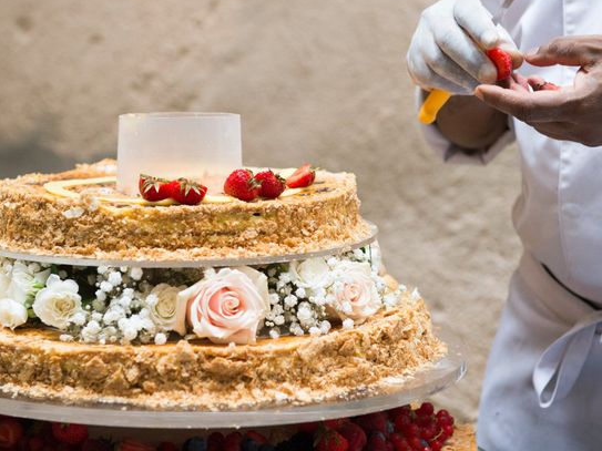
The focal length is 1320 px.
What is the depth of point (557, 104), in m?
0.995
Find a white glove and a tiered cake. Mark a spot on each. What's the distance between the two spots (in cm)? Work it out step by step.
White glove: pixel (456, 45), depth ~ 108.3 cm
Tiered cake: pixel (174, 291), depth ~ 110.9 cm
Gap in the image plane ~ 30.9 cm
Depth gap = 110.9 - 108.3 = 2.6 cm
Straight-line distance = sqrt(gap in the image plane**2 + depth gap**2) = sqrt(30.9**2 + 2.6**2) = 31.0 cm
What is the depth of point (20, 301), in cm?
113.7
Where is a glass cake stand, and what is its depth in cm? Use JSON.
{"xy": [170, 264], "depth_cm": 109.5}
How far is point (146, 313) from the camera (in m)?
1.098
